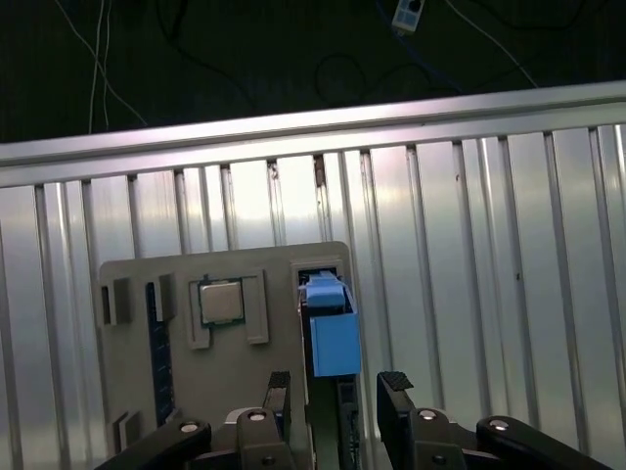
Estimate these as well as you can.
<question>Can you tell if the disk located at (335,343) is more than 20 cm away from the camera? (yes/no)</question>
<answer>no</answer>
<question>quick q: pixel (201,72) farther from cam than pixel (356,399)? (yes/no)</question>
<answer>yes</answer>
<question>Which one's nearer, pixel (491,50) or pixel (237,352)?</question>
<answer>pixel (237,352)</answer>
<question>Is it pixel (69,438) or pixel (244,92) that's farther from the camera?</question>
<answer>pixel (244,92)</answer>
